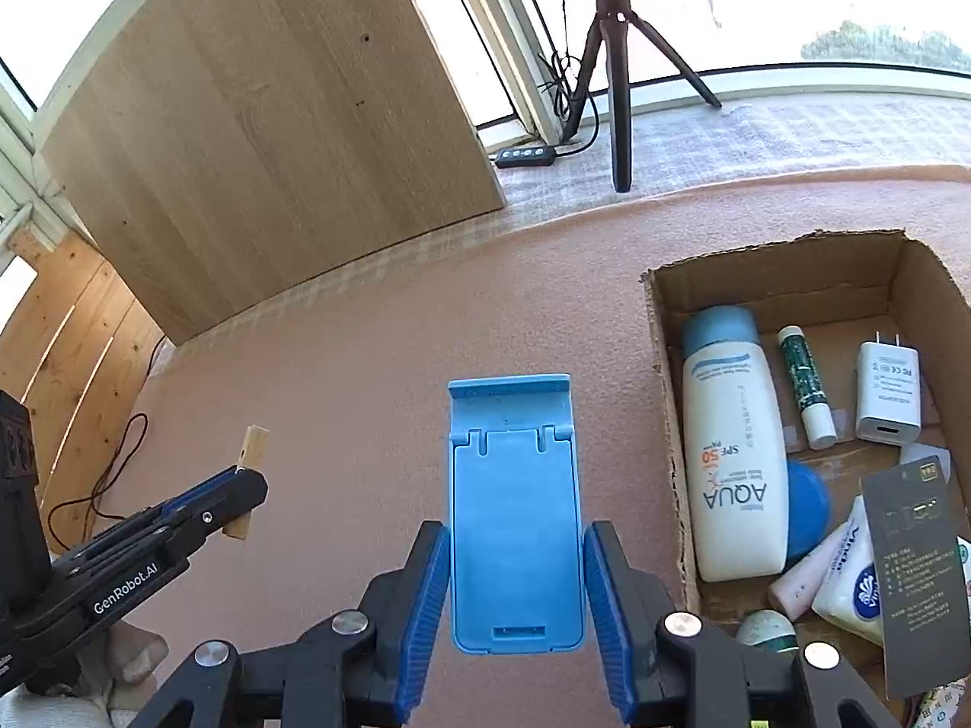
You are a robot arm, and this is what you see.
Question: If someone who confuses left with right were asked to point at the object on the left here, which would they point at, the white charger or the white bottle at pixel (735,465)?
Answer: the white charger

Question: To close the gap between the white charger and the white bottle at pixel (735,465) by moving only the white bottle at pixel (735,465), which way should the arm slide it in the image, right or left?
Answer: right

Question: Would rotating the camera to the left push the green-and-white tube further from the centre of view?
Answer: yes

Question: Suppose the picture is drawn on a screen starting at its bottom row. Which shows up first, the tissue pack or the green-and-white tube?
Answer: the tissue pack

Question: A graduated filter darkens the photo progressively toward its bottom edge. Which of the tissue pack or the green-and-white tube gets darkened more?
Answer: the tissue pack

